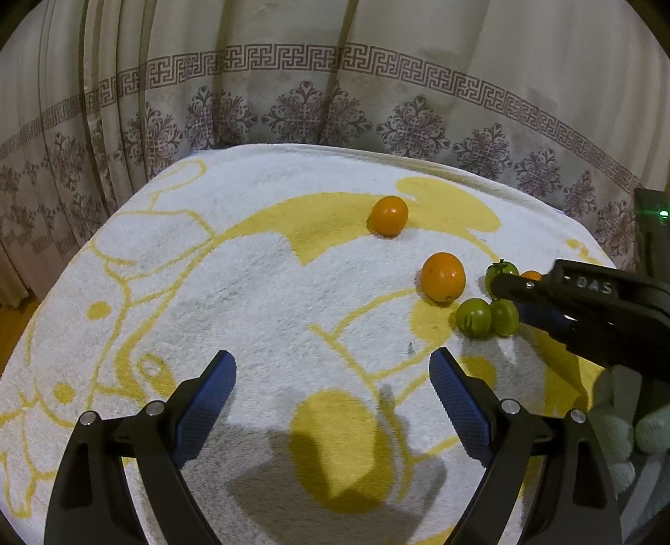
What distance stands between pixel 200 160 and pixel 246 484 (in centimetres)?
39.0

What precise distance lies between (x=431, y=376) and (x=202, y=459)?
124 millimetres

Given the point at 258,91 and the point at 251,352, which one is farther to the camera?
the point at 258,91

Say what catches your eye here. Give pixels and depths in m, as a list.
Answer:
- big curtain [335,77]: 0.358 m
- fluffy white towel [248,261]: 0.202 m

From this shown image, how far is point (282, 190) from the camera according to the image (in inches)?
11.03

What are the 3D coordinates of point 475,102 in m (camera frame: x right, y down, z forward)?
(0.247, -0.299, 0.354)

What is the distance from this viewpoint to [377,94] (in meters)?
0.367

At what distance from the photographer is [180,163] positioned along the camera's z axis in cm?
32.8

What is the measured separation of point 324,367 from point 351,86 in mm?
407

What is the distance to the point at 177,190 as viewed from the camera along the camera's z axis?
0.272 meters

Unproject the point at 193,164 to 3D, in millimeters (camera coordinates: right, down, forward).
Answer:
(-202, -156, 323)

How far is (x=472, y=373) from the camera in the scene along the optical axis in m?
0.162

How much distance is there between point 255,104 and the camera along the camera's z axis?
38.8 centimetres

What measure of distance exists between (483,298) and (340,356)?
14.4 centimetres

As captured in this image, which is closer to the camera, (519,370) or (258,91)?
(519,370)

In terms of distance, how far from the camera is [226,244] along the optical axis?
0.214 m

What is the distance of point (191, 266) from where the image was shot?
19.2 centimetres

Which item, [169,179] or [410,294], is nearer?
[410,294]
